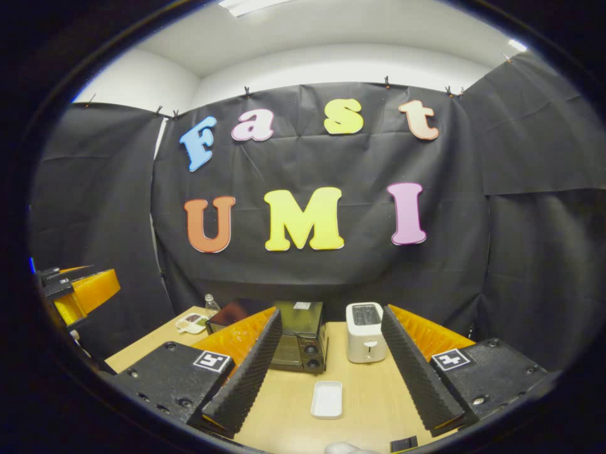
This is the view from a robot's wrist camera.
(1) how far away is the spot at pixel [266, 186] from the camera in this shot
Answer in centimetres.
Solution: Somewhere near 89.1 cm.
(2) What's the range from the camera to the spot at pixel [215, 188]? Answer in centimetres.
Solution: 91.4 cm from the camera.
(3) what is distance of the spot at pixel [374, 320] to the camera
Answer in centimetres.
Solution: 50.3 cm.
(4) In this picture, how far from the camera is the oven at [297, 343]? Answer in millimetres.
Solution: It's about 431 mm away.
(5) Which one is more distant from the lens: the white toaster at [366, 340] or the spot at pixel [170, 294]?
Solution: The spot at pixel [170, 294] is the farther one.
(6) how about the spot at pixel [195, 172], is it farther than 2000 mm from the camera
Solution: No
